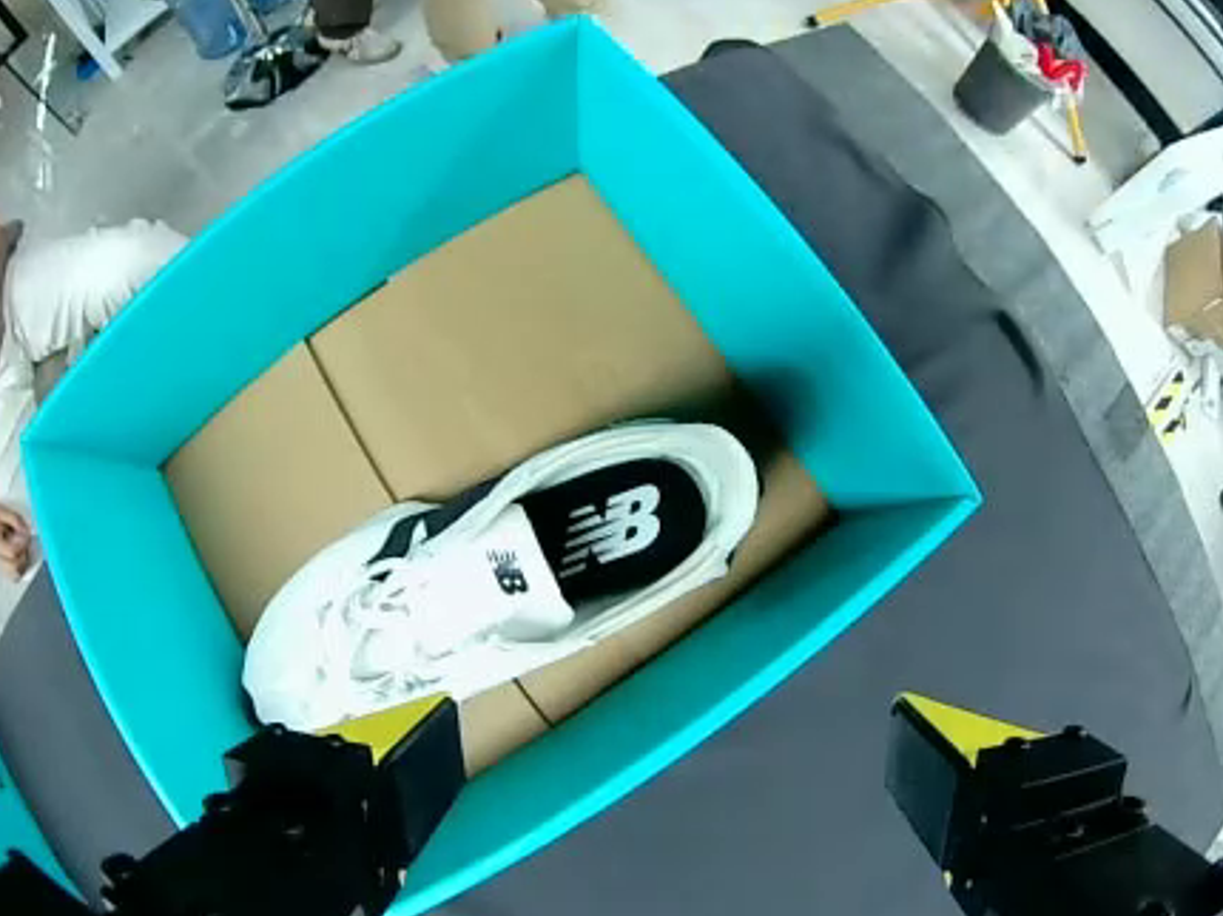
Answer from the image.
Input: Tell me how wide the white tongue near 493,581 is. Report lengths in cm. Leave out the unit.
Output: 4.3
Input: Is the white tongue near 493,581 farther from the camera than the black insole near 618,524, or is it the other way around?
Output: black insole
